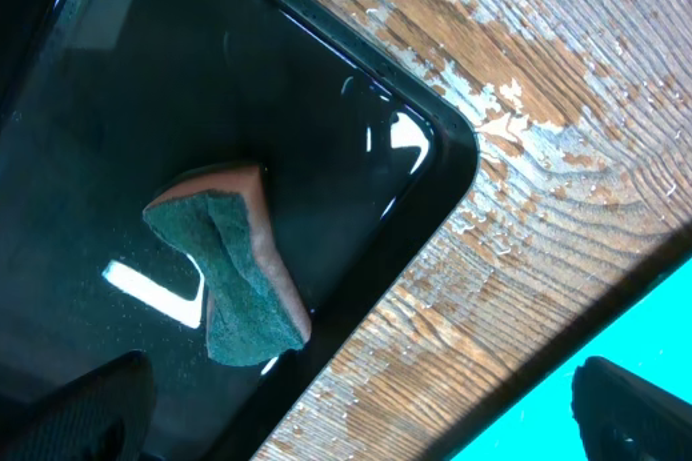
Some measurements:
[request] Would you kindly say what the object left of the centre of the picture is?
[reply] It is a green and brownish-pink scrubbing sponge with a narrowed middle.
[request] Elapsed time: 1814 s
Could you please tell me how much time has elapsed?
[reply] 1814 s
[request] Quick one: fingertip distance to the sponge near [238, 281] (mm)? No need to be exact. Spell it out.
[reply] one hundred fourteen millimetres
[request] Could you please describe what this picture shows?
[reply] A two-tone sponge sits in a shiny black tray beside weathered wood, with a bright turquoise area at the lower right and dark gripper fingers at the bottom corners.
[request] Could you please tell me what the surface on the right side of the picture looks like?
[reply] It is a worn wooden surface with visible grain and patches of flaking finish.
